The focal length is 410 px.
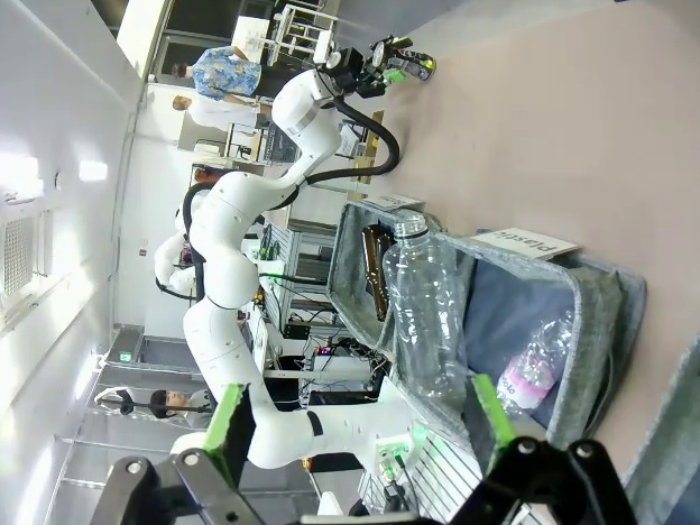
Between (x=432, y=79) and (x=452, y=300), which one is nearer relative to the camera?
(x=452, y=300)

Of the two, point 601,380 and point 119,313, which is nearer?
point 601,380

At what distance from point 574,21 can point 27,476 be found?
3.888 metres

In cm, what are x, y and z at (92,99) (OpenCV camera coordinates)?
(-247.3, -158.3, 312.4)

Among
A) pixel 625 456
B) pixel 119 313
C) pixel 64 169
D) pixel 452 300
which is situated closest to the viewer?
pixel 625 456

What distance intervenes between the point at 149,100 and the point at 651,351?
19.281ft

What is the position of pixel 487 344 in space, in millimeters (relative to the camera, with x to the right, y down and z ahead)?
(181, 108, 503)

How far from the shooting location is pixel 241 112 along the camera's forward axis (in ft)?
13.882

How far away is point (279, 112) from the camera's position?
830mm

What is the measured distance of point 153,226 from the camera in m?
4.950

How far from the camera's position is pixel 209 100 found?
13.675ft

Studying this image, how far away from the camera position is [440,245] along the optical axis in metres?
0.497

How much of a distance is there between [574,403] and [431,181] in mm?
482

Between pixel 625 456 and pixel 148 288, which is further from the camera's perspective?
pixel 148 288

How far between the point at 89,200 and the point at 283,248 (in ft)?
8.634

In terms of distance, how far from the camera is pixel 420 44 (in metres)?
2.557

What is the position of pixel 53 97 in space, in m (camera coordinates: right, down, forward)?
(-2.224, -1.255, 2.280)

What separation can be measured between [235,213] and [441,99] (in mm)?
449

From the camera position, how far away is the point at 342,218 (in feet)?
2.768

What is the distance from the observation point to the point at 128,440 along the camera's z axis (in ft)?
11.595

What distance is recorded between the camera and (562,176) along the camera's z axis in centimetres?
42.0

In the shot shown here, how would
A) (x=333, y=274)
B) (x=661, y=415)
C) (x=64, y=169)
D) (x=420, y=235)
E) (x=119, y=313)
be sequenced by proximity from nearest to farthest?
(x=661, y=415) < (x=420, y=235) < (x=333, y=274) < (x=64, y=169) < (x=119, y=313)

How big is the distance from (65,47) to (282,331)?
269.1 cm
